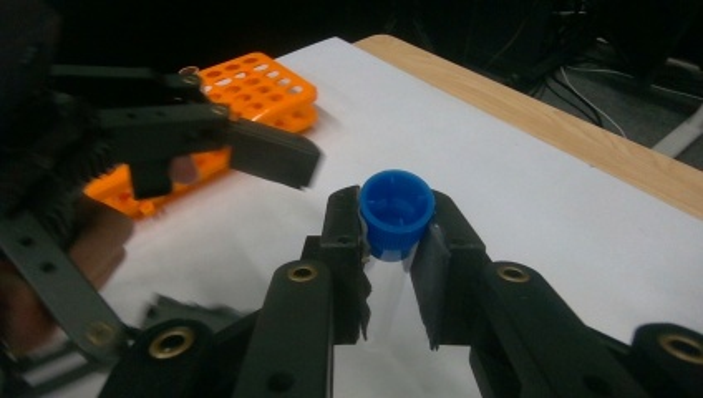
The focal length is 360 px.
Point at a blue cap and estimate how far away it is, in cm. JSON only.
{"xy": [397, 213], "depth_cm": 9.9}
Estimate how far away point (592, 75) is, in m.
1.625
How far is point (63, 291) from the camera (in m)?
0.094
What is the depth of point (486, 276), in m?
0.069
